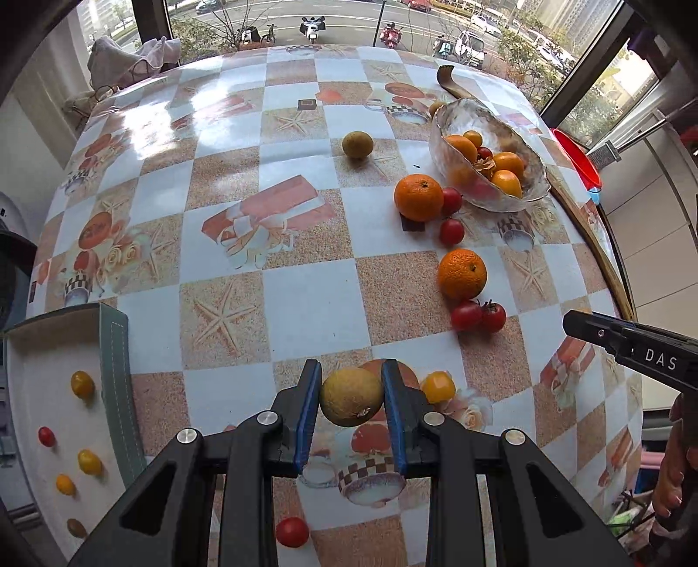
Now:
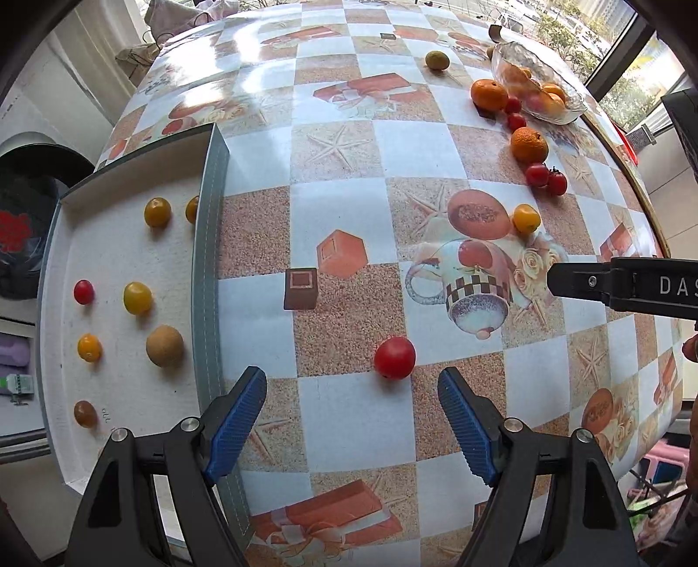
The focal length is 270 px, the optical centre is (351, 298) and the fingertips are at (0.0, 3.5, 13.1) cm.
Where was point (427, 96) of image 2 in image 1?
[336, 211]
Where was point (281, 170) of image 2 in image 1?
[173, 351]
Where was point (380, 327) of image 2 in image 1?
[280, 506]
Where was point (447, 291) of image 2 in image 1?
[339, 477]
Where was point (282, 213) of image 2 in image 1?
[181, 403]
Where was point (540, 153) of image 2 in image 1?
[473, 289]
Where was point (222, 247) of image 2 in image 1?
[141, 427]
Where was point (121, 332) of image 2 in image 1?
[87, 480]
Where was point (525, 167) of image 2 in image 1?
[452, 305]
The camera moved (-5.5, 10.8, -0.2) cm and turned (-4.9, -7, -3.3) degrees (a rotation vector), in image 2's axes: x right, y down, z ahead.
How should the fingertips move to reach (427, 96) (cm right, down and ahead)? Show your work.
Same point in image 1: (336, 211)
Lens distortion: too large to triangulate
Estimated depth ~ 19.5 cm
Right of the camera ~ 7.2 cm
Down from the camera ~ -19.1 cm
From the fingertips = (right, down, depth) - fingertips = (7.2, -19.1, 19.5) - (0.0, 3.5, 13.1) = (7.2, -22.6, 6.4) cm
Between the fingers? no
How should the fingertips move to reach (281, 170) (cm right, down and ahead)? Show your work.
Same point in image 1: (173, 351)
Lens distortion: too large to triangulate
Estimated depth ~ 17.5 cm
Right of the camera ~ -5.1 cm
Down from the camera ~ -9.2 cm
From the fingertips = (right, down, depth) - fingertips = (-5.1, -9.2, 17.5) - (0.0, 3.5, 13.1) = (-5.1, -12.7, 4.4) cm
Between the fingers? no
